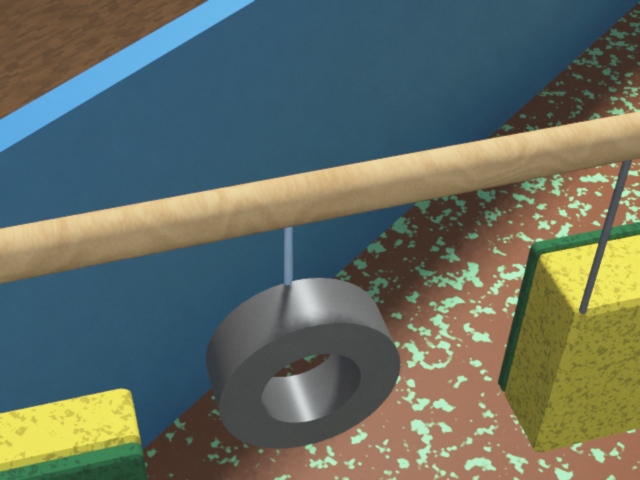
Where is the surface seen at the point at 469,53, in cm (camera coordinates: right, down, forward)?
(12.7, -15.8, 85.6)

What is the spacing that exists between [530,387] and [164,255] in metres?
0.284

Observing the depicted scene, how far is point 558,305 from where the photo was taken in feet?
1.225

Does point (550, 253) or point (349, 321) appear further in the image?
point (550, 253)

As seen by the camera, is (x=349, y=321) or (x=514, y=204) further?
(x=514, y=204)

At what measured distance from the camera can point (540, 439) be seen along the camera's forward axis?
413 millimetres

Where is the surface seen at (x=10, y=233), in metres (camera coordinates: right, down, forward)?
(-0.080, -0.002, 0.260)

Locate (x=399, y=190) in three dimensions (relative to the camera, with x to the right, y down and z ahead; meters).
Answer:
(0.022, -0.014, 0.283)

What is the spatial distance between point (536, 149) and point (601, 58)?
2.785ft

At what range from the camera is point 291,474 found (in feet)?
2.291

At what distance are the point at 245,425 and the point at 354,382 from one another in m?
0.037

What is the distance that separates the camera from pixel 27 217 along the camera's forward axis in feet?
1.670

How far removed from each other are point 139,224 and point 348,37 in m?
0.444

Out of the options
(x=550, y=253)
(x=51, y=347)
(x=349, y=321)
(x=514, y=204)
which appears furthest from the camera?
(x=514, y=204)

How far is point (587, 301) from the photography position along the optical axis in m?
0.357

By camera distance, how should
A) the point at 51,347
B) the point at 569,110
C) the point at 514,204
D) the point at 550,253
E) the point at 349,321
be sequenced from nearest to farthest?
the point at 349,321, the point at 550,253, the point at 51,347, the point at 514,204, the point at 569,110

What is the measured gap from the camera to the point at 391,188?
28.2 cm

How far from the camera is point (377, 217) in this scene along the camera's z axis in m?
0.855

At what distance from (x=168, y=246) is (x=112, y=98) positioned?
269mm

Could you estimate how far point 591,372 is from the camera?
38.8cm

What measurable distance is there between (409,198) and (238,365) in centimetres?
6.9

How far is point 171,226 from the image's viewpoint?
0.267 m

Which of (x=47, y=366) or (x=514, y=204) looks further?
(x=514, y=204)
